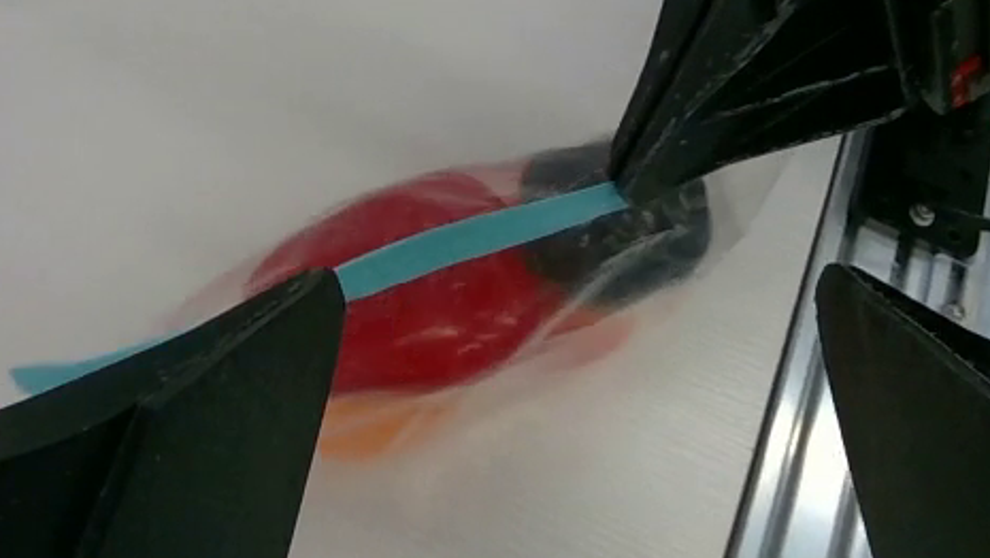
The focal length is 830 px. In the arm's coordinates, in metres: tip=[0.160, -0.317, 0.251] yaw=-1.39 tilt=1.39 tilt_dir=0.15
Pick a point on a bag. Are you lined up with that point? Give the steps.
Bag: at (486, 288)
Going straight down, the gripper lands at: (502, 498)
Offset right in the picture ≈ -0.014 m
Offset up in the picture ≈ 0.041 m
Picture right, in the arm's axes = (cos(yaw), sin(yaw)) = (cos(-1.39), sin(-1.39)) = (0.180, -0.984)
Picture up, in the arm's axes = (-sin(yaw), cos(yaw)) = (0.984, 0.180)
Move = offset right × picture right + offset up × picture up = -0.014 × (0.180, -0.984) + 0.041 × (0.984, 0.180) = (0.038, 0.021) m
New position = tip + move = (0.160, -0.317) + (0.038, 0.021) = (0.198, -0.296) m
Distance to move = √(0.038² + 0.021²) = 0.043 m
Lined up (within 0.02 m)? 0.043 ≥ 0.02, so no
